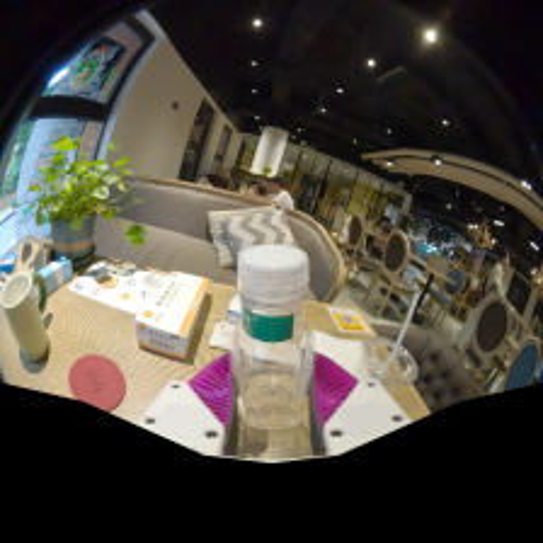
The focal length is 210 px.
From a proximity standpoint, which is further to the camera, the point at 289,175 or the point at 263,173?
the point at 289,175

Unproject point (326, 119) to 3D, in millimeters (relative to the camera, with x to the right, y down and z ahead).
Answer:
(1244, -3461, 3828)

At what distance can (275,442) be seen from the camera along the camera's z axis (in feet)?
0.59

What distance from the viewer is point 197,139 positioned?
3.25m

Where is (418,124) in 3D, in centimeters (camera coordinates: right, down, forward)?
(241.3, -240.7, 213.5)

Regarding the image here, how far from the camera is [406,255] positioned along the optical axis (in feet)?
6.02

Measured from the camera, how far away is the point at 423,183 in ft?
14.55

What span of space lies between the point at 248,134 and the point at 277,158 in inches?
66.00

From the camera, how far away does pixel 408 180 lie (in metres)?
5.16

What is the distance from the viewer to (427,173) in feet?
11.64

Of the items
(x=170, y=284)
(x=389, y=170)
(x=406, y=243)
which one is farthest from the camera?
(x=389, y=170)

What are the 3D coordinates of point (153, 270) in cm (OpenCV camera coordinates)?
(-27.3, -0.1, 43.8)

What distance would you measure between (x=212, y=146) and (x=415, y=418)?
194.74 inches

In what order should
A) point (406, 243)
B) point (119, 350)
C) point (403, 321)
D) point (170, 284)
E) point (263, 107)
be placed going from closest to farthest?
point (119, 350), point (170, 284), point (406, 243), point (403, 321), point (263, 107)

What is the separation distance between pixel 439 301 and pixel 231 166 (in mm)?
5776

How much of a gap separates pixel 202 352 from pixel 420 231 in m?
7.25

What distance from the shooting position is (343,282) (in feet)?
3.22

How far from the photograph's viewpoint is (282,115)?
3999mm

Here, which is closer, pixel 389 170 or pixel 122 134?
pixel 122 134

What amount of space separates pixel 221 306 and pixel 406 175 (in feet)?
22.63

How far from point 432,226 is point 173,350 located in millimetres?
7464

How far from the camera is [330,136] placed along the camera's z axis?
488.6 cm

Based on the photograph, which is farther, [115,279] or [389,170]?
[389,170]
